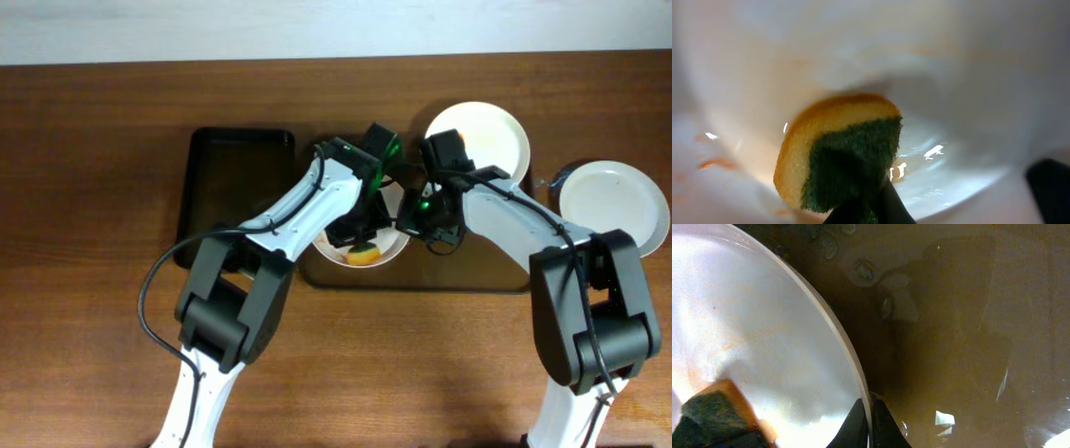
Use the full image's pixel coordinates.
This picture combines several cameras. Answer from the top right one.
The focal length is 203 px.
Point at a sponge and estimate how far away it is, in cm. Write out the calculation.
Pixel: (839, 149)
Endpoints: (828, 210), (846, 94)
Size in the image = √((846 − 828)² + (210 − 94)²) = 117 px
Actual size ≈ 4.8 cm
Distance = focal length × actual size ÷ size in the image = 203 × 4.8 ÷ 117 = 8.3 cm
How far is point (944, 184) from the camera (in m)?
0.104
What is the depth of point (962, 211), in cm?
11.2
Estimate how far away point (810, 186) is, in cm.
8.3
